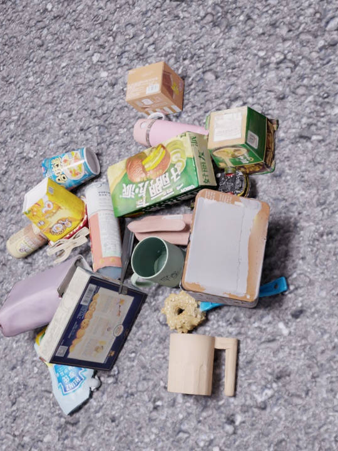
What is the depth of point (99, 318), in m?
1.102
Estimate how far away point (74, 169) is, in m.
1.296
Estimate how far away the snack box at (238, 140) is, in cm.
111.2
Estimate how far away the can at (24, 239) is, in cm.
137.4
